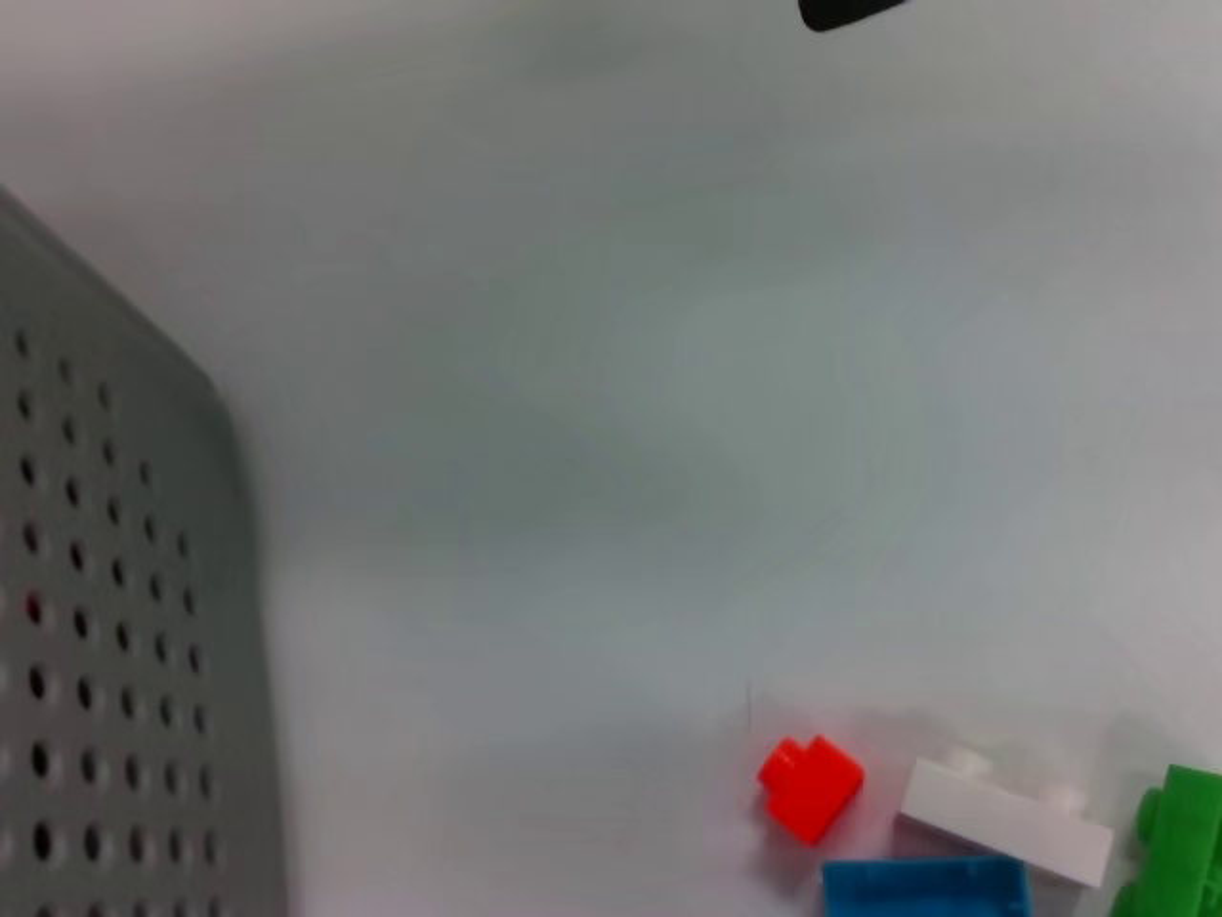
> Which way should the blue block at (965, 887) slide to reach the farther side edge of the photo, right or left?
(A) left
(B) right
A
> Would the right arm have the shorter reach to the blue block at (965, 887), if arms stood at the photo's left and right edges?
(A) yes
(B) no
A
